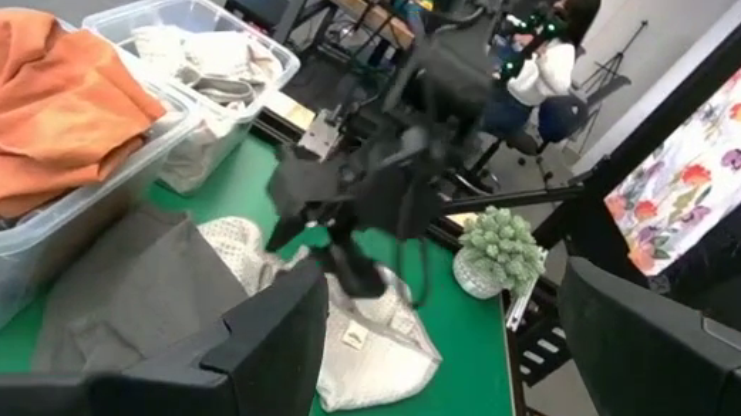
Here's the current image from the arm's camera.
up/down move to align with the grey cloth seen at (x=150, y=286) (tool frame) (inches)	down 7.0
side shift to align with the grey cloth seen at (x=150, y=286) (inches)	left 10.3
depth of the rust-orange towel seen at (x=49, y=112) (inches)	13.6
the rust-orange towel left or right of hand	left
